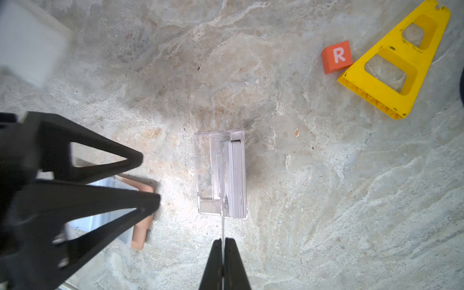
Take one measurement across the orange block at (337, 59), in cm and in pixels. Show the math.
Real span ≈ 3.4 cm
Opposite edges: (333, 45), (340, 69)
Span in the image = √((340 − 333)² + (69 − 45)²) = 25 px
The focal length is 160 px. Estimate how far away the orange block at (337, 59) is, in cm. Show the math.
Distance = focal length × real span / span in the image = 160 × 3.4 / 25 = 21.8 cm
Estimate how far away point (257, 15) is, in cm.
25.2
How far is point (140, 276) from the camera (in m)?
0.299
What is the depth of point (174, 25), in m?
0.266
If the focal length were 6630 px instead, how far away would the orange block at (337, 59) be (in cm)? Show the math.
Distance = focal length × real span / span in the image = 6630 × 3.4 / 25 = 901.7 cm
